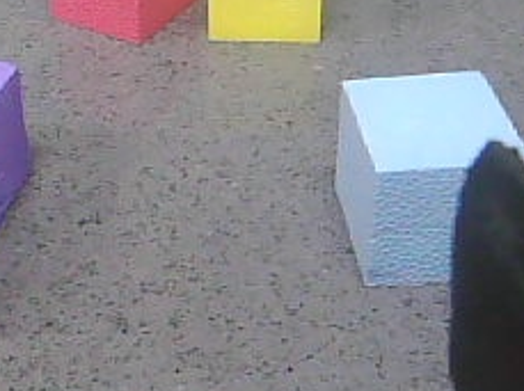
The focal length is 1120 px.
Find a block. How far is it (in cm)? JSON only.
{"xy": [410, 133], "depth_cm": 43.2}
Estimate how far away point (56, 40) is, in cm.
61.0
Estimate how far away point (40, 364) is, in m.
0.415
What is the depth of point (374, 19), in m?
0.619
